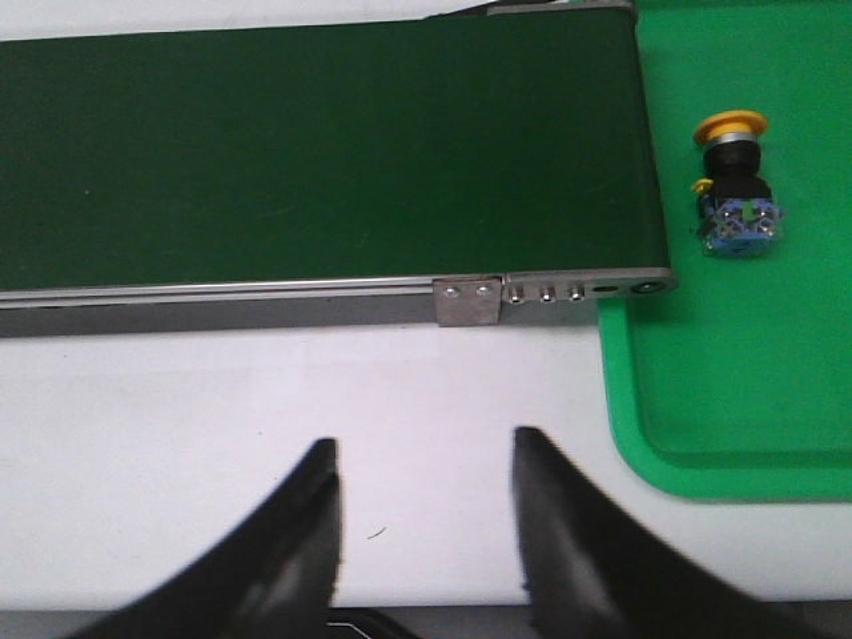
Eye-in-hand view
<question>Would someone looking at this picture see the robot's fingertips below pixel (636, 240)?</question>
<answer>Yes</answer>
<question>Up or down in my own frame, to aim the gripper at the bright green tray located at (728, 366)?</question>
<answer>Down</answer>
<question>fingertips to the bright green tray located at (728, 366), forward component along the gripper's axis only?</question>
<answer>~21.8 centimeters</answer>
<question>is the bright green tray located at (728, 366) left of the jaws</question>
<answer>No</answer>
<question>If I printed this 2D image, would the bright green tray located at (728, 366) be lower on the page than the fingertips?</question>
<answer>No</answer>
